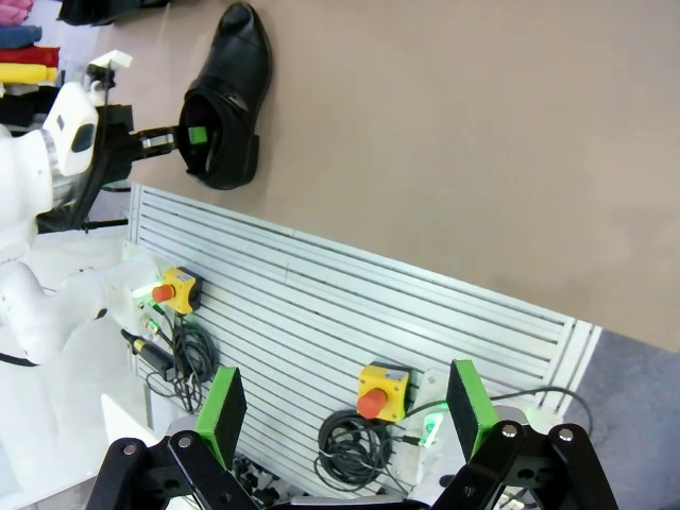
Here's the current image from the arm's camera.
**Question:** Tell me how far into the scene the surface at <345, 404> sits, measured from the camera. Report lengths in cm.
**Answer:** The depth is 68.9 centimetres.

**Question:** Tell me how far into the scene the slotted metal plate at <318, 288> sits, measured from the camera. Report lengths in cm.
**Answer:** The depth is 67.6 centimetres.

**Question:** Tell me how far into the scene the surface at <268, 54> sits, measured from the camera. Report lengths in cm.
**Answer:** The depth is 47.4 centimetres.

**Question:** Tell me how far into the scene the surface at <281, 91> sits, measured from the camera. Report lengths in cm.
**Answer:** The depth is 49.1 centimetres.

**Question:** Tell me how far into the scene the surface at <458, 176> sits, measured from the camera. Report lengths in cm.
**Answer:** The depth is 40.6 centimetres.

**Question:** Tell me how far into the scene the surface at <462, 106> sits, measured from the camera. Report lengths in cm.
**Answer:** The depth is 38.8 centimetres.

